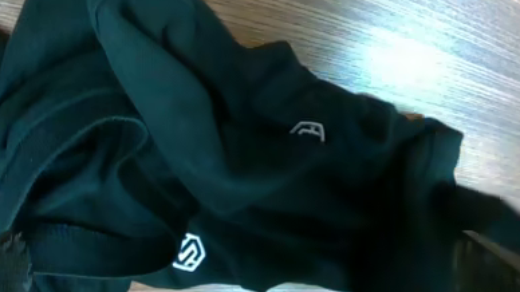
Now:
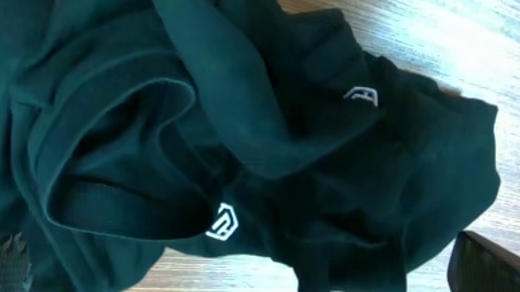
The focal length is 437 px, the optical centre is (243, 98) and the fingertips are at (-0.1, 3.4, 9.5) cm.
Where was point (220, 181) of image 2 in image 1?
[185, 213]
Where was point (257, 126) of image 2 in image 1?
[199, 162]
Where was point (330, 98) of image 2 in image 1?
[277, 133]
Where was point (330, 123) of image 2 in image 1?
[275, 158]
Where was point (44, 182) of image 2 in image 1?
[2, 226]
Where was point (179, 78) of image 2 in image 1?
[129, 116]
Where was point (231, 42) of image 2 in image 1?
[176, 79]
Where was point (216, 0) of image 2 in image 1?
[163, 38]
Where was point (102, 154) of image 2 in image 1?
[60, 195]
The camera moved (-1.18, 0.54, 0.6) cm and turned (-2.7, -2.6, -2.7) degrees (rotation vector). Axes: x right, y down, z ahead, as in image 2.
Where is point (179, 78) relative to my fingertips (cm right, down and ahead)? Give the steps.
In image 1: (129, 116)
Lens distortion: small
Without the rotation = (129, 116) rotated by (2.7, 2.6, 2.7) degrees = (150, 90)
Parallax in x = 150 - 179 = -29 px
Pixels from centre = 150 - 243 = -93 px
Depth = (focal length · move right - pixels from centre · move ahead) / parallax = (437 · (-1.18) - (-93) · 0.6) / (-29) = (-515.66 - (-55.8)) / (-29) = -459.86 / (-29) = 15.9 cm
Right of the camera = (x - centre x) · depth / focal length = (179 - 243) · 15.9 / 437 = -2.3 cm
Down from the camera = (y - centre y) · depth / focal length = (78 - 98) · 15.9 / 437 = -0.7 cm
Offset = (right, down, depth) - fingertips = (-2.3, -0.7, 15.9) - (-0.1, 3.4, 9.5) = (-2.2, -4.1, 6.4) cm
Between the fingers? no
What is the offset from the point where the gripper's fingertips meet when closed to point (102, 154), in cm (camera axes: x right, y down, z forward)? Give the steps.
In image 1: (60, 195)
Lens distortion: small
Without the rotation = (60, 195) rotated by (2.7, 2.6, 2.7) degrees = (81, 164)
Parallax in x = 81 - 102 = -21 px
Pixels from centre = 81 - 243 = -162 px
Depth = (focal length · move right - pixels from centre · move ahead) / parallax = (437 · (-1.18) - (-162) · 0.6) / (-21) = (-515.66 - (-97.2)) / (-21) = -418.46 / (-21) = 19.9 cm
Right of the camera = (x - centre x) · depth / focal length = (102 - 243) · 19.9 / 437 = -6.4 cm
Down from the camera = (y - centre y) · depth / focal length = (154 - 98) · 19.9 / 437 = 2.6 cm
Offset = (right, down, depth) - fingertips = (-6.4, 2.6, 19.9) - (-0.1, 3.4, 9.5) = (-6.3, -0.8, 10.4) cm
Between the fingers? no
